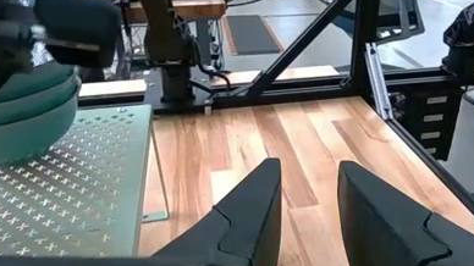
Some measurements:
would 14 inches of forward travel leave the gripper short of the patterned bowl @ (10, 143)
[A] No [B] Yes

A

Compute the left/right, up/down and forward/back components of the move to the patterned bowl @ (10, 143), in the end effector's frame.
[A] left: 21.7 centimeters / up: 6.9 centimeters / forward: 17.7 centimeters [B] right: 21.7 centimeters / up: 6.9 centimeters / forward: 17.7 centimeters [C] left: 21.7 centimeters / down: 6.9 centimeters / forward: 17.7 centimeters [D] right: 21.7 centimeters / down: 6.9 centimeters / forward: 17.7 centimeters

C

